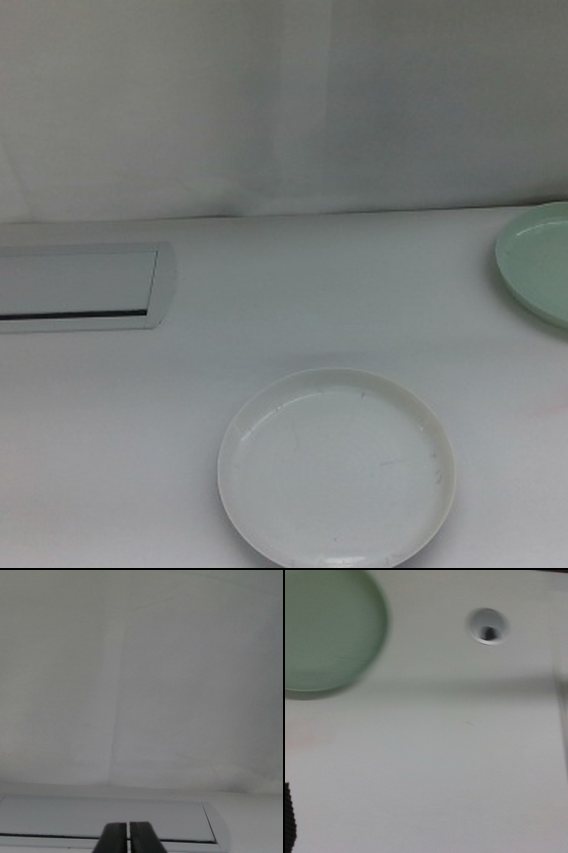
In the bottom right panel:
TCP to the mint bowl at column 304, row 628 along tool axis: 333mm.
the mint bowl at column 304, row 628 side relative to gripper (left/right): Left.
